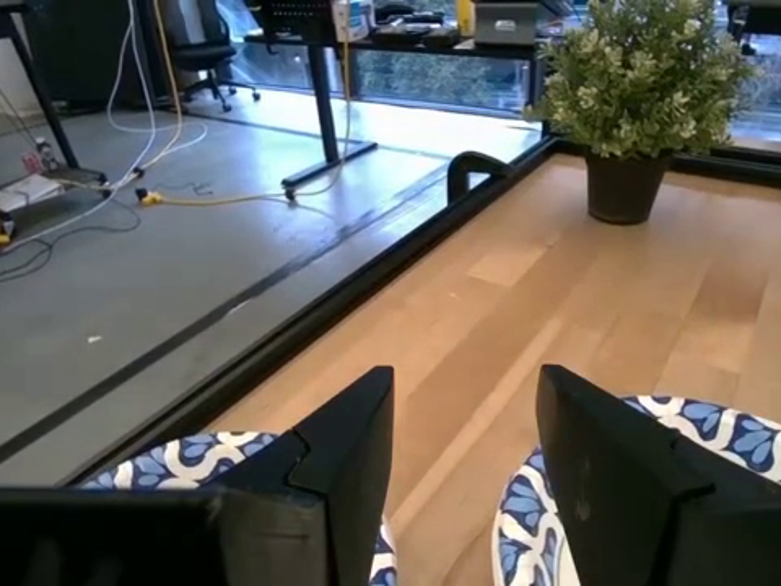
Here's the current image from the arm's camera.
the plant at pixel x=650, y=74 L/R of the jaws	Right.
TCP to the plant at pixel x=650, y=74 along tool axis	0.39 m.
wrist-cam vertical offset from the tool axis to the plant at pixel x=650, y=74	0.08 m up.
